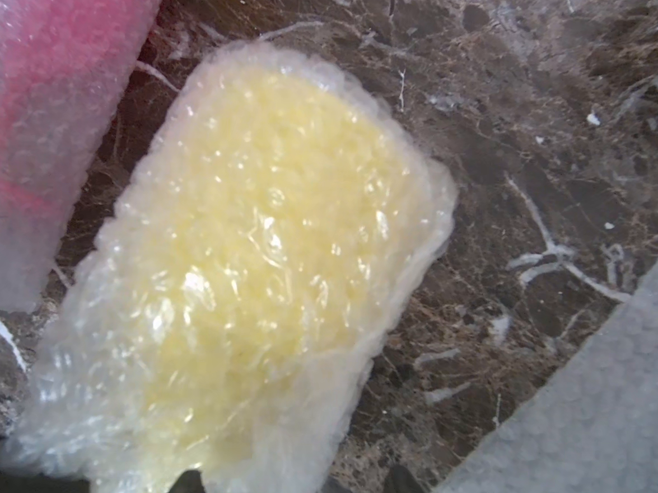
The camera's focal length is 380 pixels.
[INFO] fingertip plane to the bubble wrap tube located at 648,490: 0.048 m
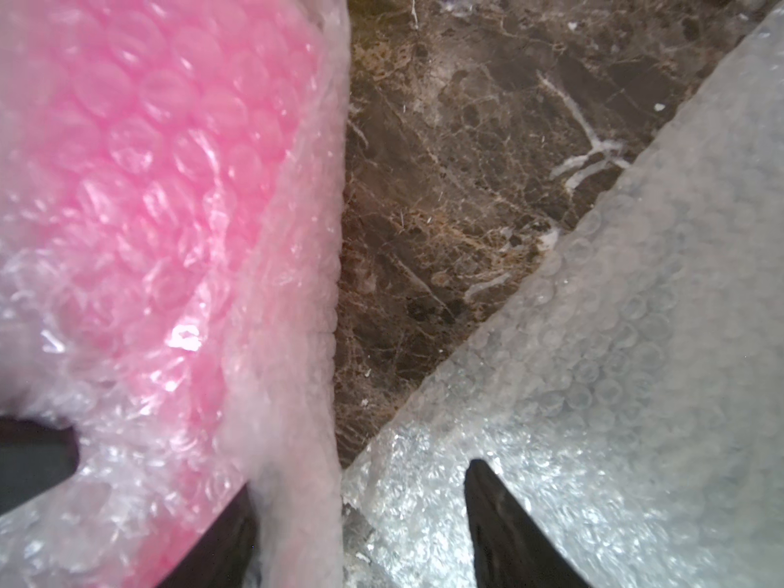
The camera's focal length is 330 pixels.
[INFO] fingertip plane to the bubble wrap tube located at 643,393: 0.041 m
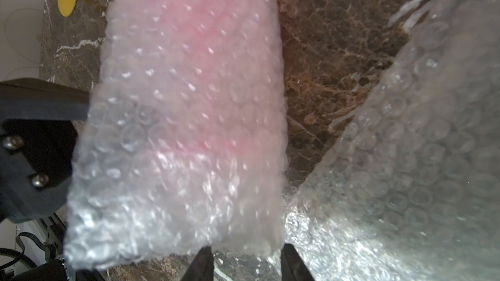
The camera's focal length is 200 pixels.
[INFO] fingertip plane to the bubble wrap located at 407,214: 0.020 m
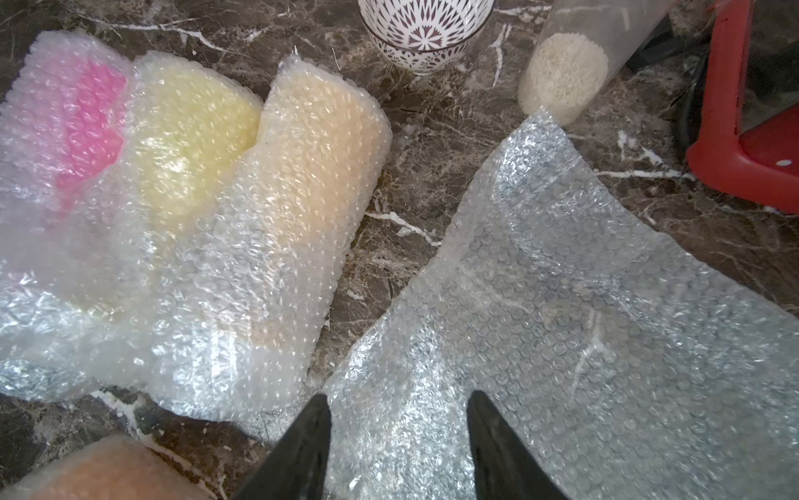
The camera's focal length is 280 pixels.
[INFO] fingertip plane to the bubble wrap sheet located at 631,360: 0.096 m
